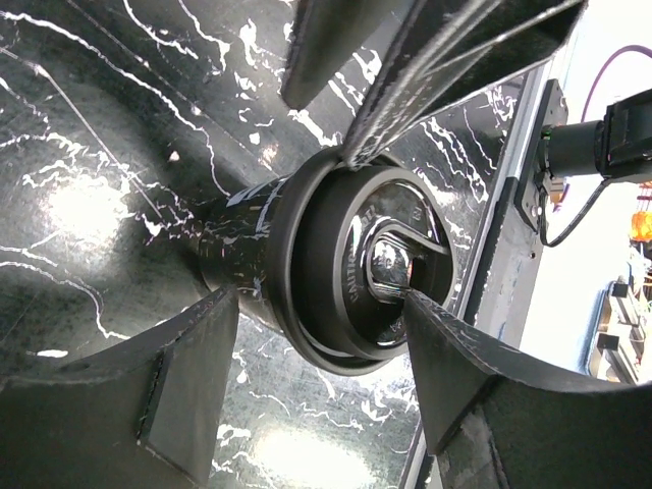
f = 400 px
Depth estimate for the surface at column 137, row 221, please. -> 19 cm
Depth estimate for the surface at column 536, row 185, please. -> 47 cm
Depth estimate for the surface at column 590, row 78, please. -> 64 cm
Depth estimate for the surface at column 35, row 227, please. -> 16 cm
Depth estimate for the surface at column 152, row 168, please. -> 19 cm
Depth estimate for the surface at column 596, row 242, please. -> 70 cm
